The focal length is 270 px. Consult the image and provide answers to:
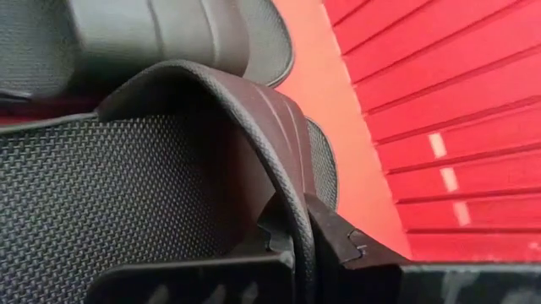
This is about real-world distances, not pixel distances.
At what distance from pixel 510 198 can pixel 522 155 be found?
31 mm

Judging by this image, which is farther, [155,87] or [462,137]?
[462,137]

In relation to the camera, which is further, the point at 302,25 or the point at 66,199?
the point at 302,25

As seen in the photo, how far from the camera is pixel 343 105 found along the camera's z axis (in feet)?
0.817

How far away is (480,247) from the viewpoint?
0.206 m

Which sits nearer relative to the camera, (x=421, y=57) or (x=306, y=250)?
(x=306, y=250)

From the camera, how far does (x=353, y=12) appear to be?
0.249 meters

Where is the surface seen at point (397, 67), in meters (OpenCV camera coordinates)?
(0.106, -0.074, 0.231)

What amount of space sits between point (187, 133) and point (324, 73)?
154 mm

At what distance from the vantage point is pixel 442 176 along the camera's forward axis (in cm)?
21.9

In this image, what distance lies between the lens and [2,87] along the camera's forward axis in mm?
92

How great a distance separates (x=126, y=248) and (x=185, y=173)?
4.0 centimetres

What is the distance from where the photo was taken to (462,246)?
0.215 m

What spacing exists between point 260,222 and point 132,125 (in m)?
0.080

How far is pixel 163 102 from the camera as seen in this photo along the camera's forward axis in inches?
4.70

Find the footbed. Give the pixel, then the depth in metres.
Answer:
(128, 186), 0.116 metres

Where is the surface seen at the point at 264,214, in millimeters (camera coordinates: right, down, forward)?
(-3, 18, 82)

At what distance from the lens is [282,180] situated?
0.250ft
